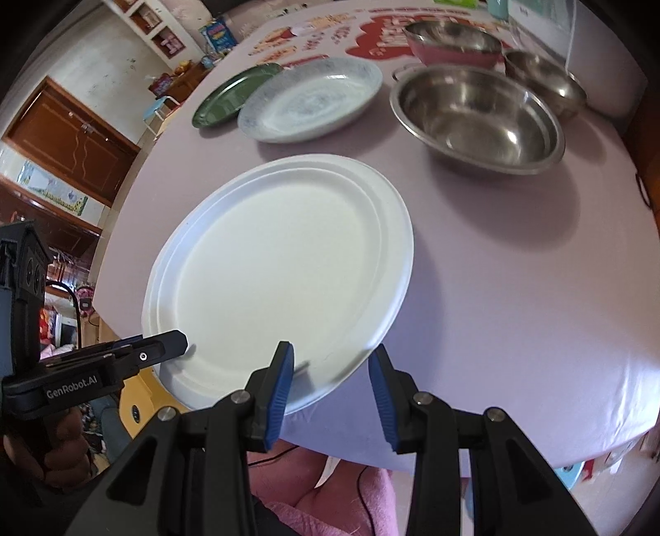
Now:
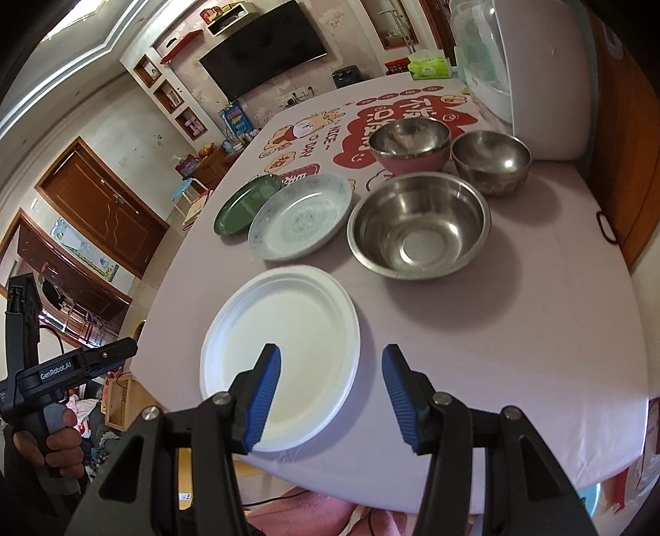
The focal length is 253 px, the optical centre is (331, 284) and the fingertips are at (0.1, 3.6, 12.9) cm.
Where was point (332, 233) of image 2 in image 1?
[355, 115]
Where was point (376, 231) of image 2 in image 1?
[422, 110]
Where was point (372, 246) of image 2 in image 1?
[418, 122]
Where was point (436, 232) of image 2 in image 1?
[488, 134]
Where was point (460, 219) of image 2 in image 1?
[523, 128]
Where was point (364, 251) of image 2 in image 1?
[412, 121]
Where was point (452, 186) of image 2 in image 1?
[516, 92]
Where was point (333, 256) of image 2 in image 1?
[356, 140]
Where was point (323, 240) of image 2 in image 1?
[343, 120]
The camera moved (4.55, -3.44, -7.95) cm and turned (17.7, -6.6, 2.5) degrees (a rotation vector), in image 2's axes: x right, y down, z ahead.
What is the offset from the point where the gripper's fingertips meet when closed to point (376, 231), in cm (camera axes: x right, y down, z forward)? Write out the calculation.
In image 1: (422, 110)
Lens distortion: too large to triangulate
Estimated depth: about 28.8 cm
Right of the camera: about 5.3 cm
Down from the camera: about -6.2 cm
Offset = (right, down, depth) - fingertips = (5.3, -6.2, 28.8) - (0.1, 3.6, 12.9) = (5.2, -9.8, 15.9) cm
Would the fingertips close on that exact spot? no
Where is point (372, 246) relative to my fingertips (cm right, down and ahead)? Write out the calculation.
In image 1: (418, 122)
Lens distortion: too large to triangulate
Estimated depth: about 27.6 cm
Right of the camera = (x - centre x) * depth / focal length = (372 - 331) * 27.6 / 253 = 4.5 cm
Down from the camera = (y - centre y) * depth / focal length = (246 - 284) * 27.6 / 253 = -4.1 cm
Offset = (right, down, depth) - fingertips = (4.5, -4.1, 27.6) - (0.1, 3.6, 12.9) = (4.4, -7.7, 14.7) cm
Would the fingertips close on that exact spot? no
